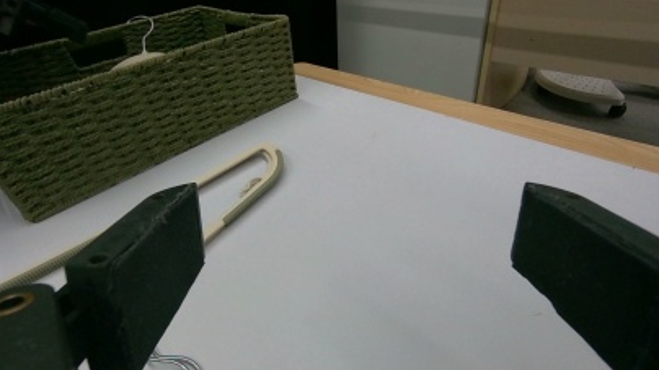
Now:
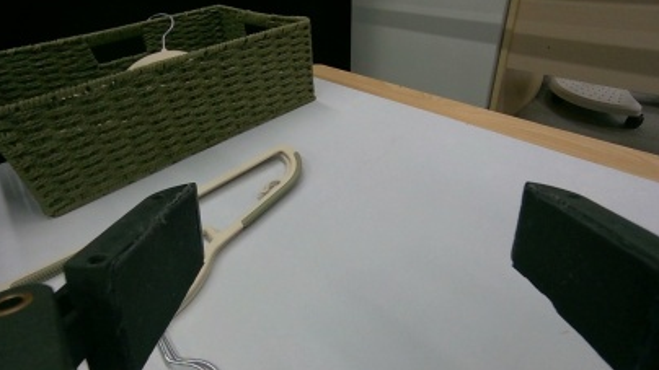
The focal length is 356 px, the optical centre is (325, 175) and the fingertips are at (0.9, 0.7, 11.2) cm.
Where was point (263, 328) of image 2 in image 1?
[245, 323]
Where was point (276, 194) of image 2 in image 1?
[257, 191]
